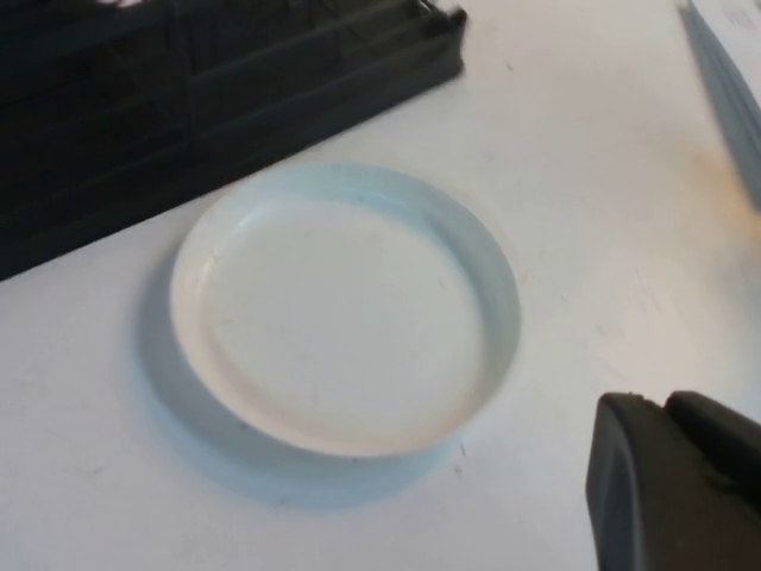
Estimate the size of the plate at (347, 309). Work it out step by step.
True size ≈ 18.4 cm
Edge pixels: (171, 309), (519, 309)
Size in pixels = 519 - 171 = 348 px
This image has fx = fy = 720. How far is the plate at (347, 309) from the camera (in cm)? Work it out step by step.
Distance = focal length · true size / size in pixels = 720 · 18.4 / 348 = 38.1 cm
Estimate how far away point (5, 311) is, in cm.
38.7
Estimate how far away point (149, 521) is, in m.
0.328
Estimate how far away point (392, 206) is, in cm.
43.1
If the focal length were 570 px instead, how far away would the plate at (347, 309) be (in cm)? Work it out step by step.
Distance = focal length · true size / size in pixels = 570 · 18.4 / 348 = 30.1 cm
